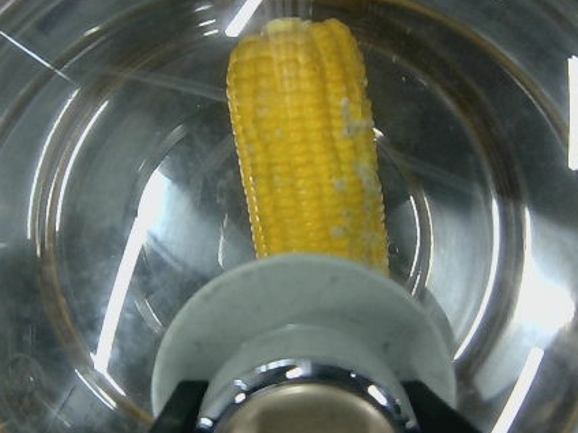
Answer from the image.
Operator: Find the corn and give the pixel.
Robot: x=307, y=154
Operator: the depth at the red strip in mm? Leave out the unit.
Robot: No red strip in view.
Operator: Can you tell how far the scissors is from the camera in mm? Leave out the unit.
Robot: Not found.
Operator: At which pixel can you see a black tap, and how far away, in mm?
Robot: Not in frame.
